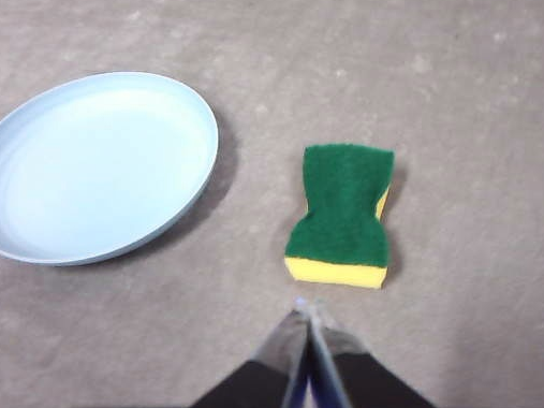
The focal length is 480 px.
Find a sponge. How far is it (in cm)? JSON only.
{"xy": [338, 243], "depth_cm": 31.4}
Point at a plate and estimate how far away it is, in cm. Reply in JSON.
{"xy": [90, 170], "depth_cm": 40.1}
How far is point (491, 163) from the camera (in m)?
0.388
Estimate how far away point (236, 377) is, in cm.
9.0
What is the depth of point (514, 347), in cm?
30.2
